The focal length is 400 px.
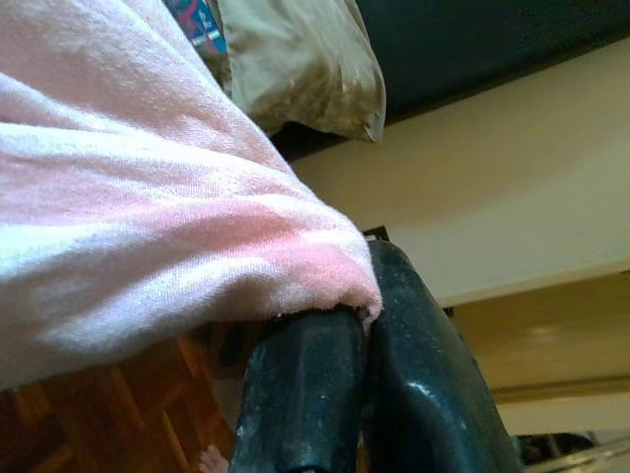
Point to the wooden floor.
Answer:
(90, 425)

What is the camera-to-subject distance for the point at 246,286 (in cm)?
5.7

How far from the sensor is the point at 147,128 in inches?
2.93

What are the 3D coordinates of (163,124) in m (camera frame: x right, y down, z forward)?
(-0.029, -0.021, 0.075)

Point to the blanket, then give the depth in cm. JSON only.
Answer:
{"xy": [149, 227], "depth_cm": 5.6}

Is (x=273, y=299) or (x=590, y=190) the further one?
(x=590, y=190)

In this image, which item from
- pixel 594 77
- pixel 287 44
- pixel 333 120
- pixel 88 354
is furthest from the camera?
pixel 594 77

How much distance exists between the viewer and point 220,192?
0.210ft

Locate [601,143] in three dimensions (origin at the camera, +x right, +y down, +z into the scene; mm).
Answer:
(623, -190, 830)

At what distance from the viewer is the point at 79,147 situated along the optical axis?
62mm

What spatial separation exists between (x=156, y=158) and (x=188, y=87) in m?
0.022

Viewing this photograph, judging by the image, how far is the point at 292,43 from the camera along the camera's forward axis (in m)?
0.480

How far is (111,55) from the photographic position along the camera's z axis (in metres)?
0.074

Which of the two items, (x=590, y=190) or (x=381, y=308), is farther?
(x=590, y=190)

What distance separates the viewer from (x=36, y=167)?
6.0 centimetres

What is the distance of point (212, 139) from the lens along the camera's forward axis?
0.078m

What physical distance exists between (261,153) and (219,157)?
0.014 m

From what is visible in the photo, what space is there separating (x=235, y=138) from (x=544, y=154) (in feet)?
3.166

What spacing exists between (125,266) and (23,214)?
0.062 feet
